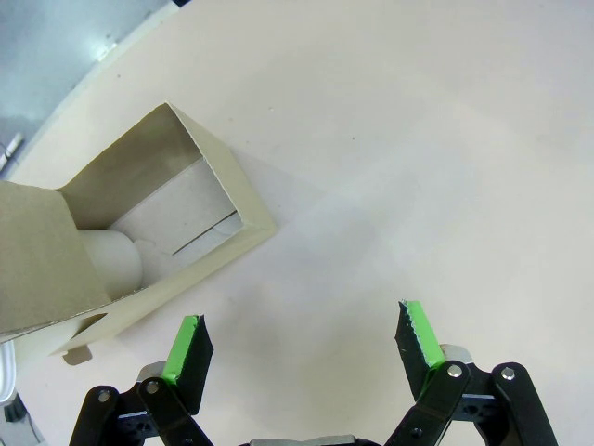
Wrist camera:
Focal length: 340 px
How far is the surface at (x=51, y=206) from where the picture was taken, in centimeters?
16

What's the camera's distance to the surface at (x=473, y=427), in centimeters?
21

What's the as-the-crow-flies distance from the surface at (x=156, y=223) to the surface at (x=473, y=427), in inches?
12

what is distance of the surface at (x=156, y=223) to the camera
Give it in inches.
10

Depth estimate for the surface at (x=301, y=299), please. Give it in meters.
0.24

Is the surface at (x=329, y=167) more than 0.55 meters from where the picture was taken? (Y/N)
N

